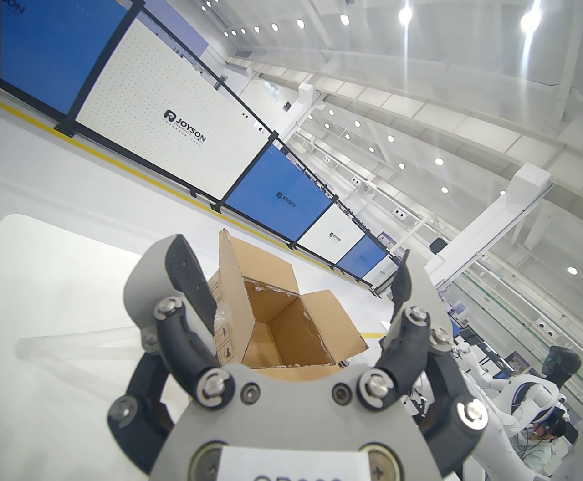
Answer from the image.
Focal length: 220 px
Is the camera more than 1000 cm away from the spot at pixel column 501, row 201? Format: JSON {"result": false}
Relative to the camera, is the open box near column 282, row 314 nearer than the spot at pixel column 359, row 311? Format: JSON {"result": true}
How far is the open box near column 282, row 314 to the spot at pixel column 126, row 255 in centimeters? Format: JSON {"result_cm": 48}
Please tell me the depth of the spot at pixel column 126, row 255 as seen from the camera. I need it in centimeters. Format: JSON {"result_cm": 54}
Estimate the distance between the camera and the spot at pixel column 360, row 330. I need it in centimeters. Format: JSON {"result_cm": 332}
Can you tell how far the spot at pixel column 515, row 60 is from the camera in centimeters? Format: JSON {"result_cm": 572}
which is nearer, the spot at pixel column 66, row 292 or the spot at pixel column 370, row 125
Format: JSON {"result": "spot at pixel column 66, row 292"}
How far is the spot at pixel column 360, row 330 from the spot at pixel column 66, row 292 in centimeters? Format: JSON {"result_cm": 350}
